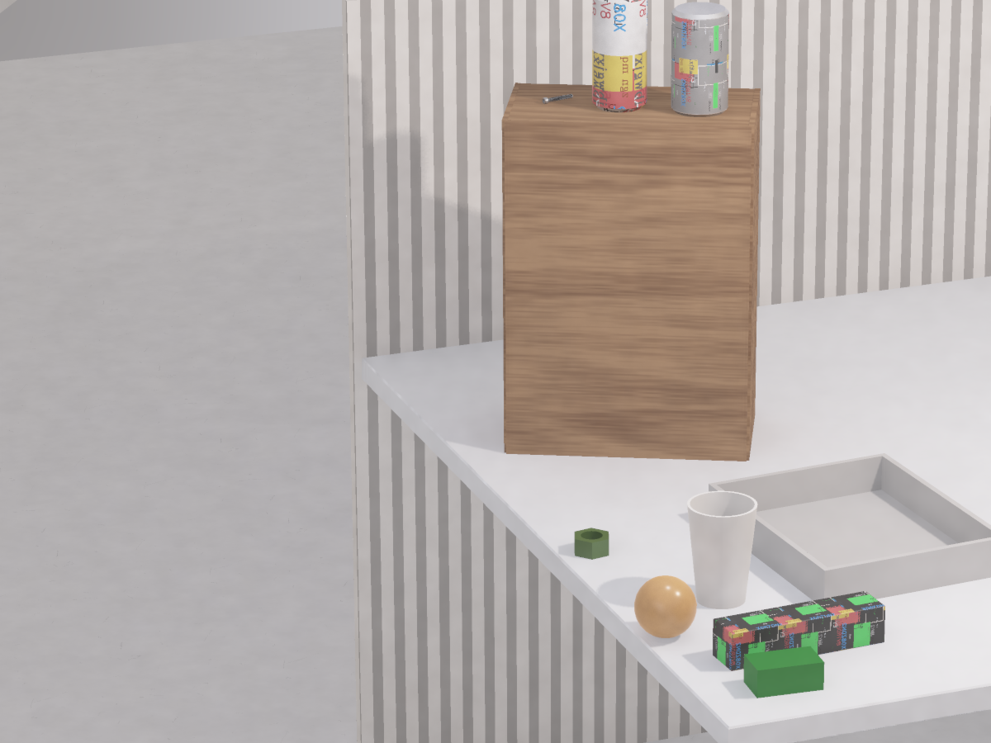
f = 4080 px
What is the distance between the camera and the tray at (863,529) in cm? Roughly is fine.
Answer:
461 centimeters
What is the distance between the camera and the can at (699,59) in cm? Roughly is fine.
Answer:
468 centimeters
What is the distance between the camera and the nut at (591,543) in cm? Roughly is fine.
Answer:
453 centimeters
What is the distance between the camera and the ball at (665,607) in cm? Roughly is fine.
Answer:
430 centimeters
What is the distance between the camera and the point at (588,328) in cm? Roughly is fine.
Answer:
478 centimeters
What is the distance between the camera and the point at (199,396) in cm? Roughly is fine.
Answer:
676 centimeters
